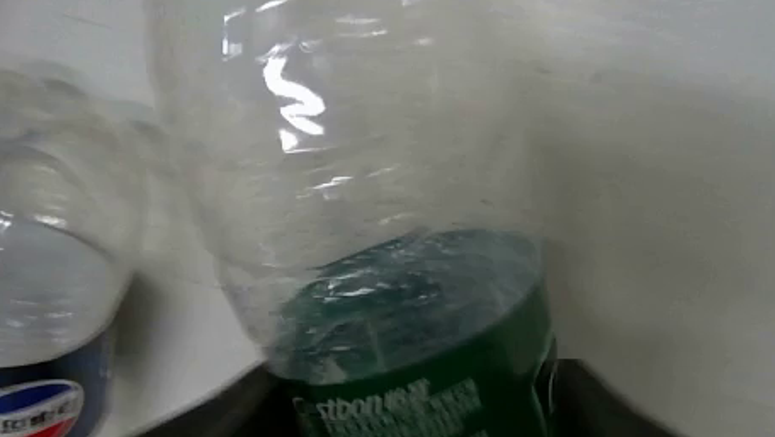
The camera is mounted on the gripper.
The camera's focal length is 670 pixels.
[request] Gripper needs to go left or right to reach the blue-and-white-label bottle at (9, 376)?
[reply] left
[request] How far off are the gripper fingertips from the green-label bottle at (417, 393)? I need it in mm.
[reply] ~46 millimetres
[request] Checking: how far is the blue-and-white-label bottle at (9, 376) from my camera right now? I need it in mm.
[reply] ~146 millimetres
